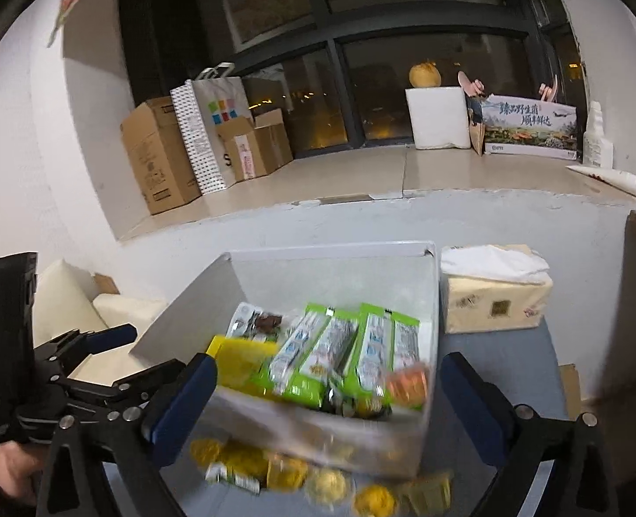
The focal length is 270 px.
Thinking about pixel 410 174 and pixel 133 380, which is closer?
pixel 133 380

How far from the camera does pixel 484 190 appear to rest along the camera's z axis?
35.2 centimetres

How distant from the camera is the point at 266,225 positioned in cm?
51.4

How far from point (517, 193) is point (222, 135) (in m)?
0.817

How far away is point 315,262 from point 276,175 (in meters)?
0.528

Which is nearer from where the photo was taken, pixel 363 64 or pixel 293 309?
pixel 293 309

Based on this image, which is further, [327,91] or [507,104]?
[327,91]

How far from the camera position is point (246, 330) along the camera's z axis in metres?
0.367

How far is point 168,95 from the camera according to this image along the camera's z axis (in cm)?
90.9

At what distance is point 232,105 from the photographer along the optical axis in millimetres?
838

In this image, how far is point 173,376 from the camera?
0.142 meters

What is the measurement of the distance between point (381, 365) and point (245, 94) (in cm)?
107.4

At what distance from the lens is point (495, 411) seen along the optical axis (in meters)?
0.061

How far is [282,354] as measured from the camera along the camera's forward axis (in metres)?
0.281

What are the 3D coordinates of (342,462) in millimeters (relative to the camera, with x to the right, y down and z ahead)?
(19, 165, 172)

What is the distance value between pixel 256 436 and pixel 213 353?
15.2 centimetres

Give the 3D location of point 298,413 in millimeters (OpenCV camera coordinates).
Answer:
(-12, 90, 139)

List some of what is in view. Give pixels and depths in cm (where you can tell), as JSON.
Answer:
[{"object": "dotted paper bag", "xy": [208, 129], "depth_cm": 73.7}, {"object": "grey-blue bench", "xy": [497, 357], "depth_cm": 24.6}, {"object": "deep window ledge", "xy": [418, 168]}, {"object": "yellow packet", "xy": [239, 361], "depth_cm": 30.3}, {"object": "orange jelly cup", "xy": [407, 385], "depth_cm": 20.2}, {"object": "white foam box", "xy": [438, 118], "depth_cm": 60.8}]
